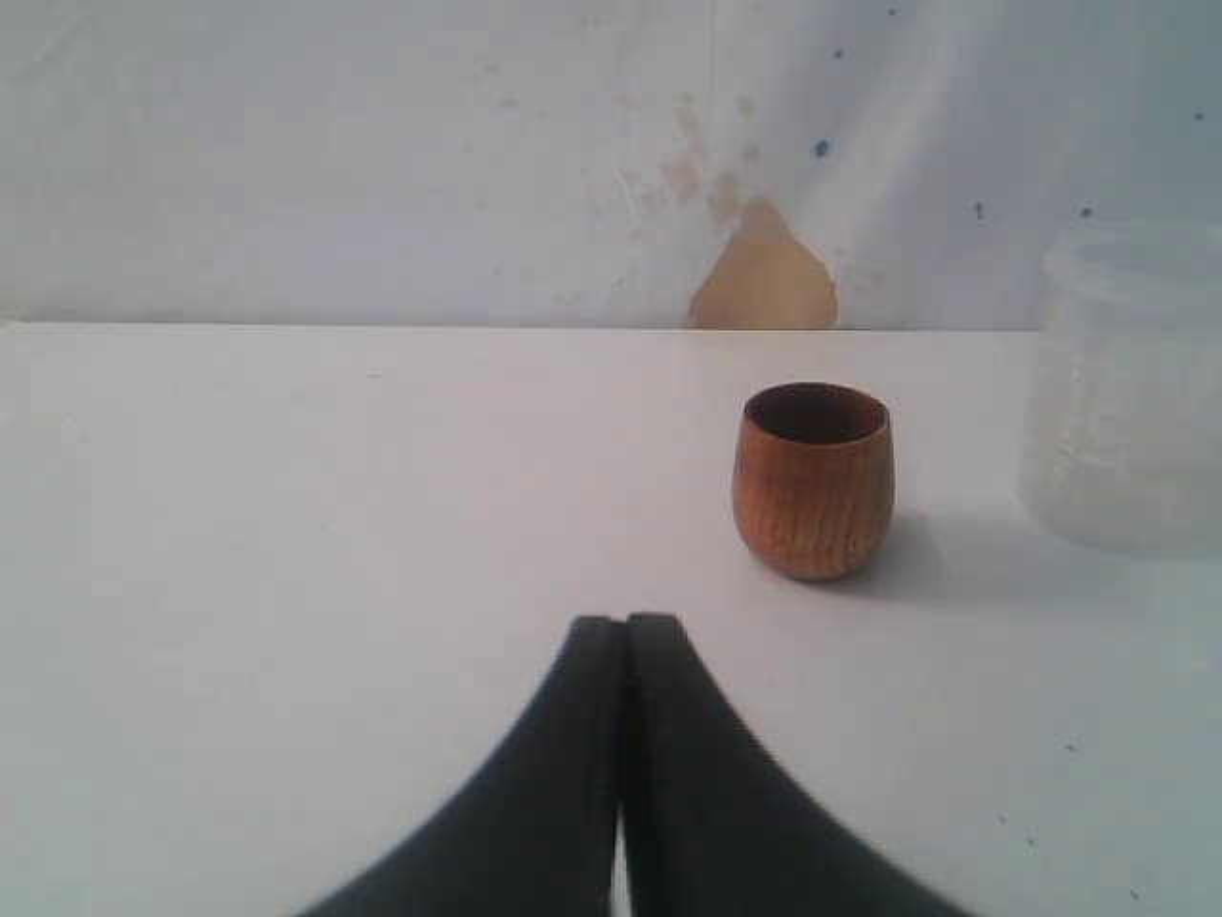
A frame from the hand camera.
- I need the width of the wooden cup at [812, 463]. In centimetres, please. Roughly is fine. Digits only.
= 7
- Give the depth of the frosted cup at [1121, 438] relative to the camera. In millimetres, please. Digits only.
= 443
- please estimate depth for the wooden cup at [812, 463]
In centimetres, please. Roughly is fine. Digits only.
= 41
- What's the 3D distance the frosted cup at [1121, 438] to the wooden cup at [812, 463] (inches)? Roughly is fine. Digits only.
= 6
